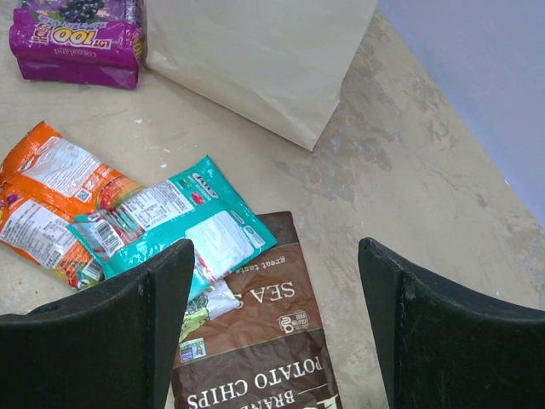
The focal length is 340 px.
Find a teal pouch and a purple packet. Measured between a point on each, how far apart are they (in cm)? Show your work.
Teal pouch: pixel (196, 206), depth ~ 36.8 cm
Purple packet: pixel (82, 42), depth ~ 38.5 cm
Difference in the image plane ~ 23.6 cm
Depth difference = 38.5 - 36.8 = 1.7 cm
Distance = sqrt(difference in the image plane**2 + depth difference**2) = sqrt(23.6**2 + 1.7**2) = 23.7 cm
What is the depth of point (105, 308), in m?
0.075
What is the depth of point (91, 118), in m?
0.413
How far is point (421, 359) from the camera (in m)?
0.085
